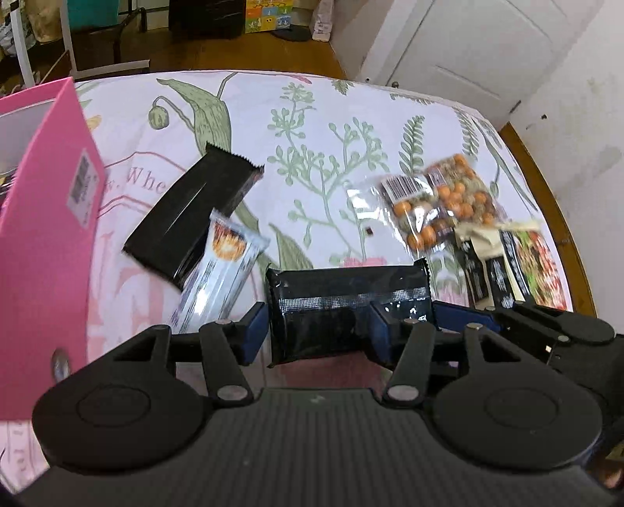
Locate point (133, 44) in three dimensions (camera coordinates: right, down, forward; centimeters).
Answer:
(-88.2, -95.5, 95.9)

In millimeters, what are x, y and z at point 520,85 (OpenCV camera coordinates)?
(1096, -827, 1093)

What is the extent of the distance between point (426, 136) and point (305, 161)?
18.5cm

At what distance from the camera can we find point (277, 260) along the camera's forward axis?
21.4cm

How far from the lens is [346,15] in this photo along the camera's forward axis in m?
1.103

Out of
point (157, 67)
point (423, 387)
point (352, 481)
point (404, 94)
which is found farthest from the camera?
point (157, 67)

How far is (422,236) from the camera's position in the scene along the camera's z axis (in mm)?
253

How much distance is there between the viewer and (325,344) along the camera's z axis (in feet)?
0.498

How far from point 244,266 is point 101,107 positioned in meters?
0.270

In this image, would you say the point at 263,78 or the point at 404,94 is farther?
the point at 404,94

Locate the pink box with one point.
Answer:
[42, 233]

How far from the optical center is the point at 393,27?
880mm

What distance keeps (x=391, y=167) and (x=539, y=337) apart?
22.2cm

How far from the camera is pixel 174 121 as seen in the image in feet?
0.828

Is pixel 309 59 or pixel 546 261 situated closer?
pixel 546 261

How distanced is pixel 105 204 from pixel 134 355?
0.182 m

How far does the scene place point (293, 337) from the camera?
0.149 metres

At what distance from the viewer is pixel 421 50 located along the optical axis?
973 millimetres

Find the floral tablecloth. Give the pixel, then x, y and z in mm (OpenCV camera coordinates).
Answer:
(319,129), at (5, -119, 295)
